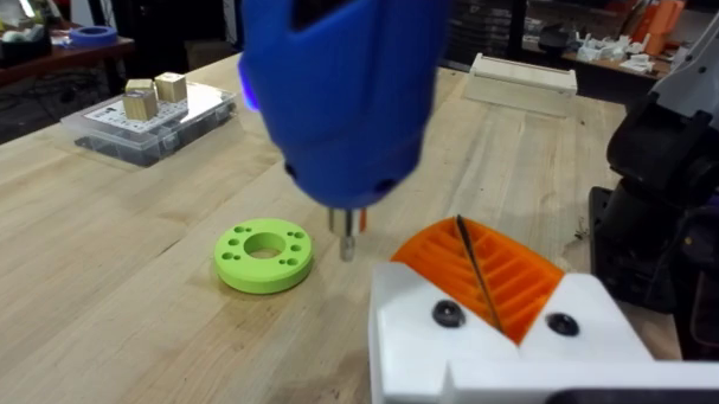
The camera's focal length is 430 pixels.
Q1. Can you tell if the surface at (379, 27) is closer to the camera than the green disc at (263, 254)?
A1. Yep.

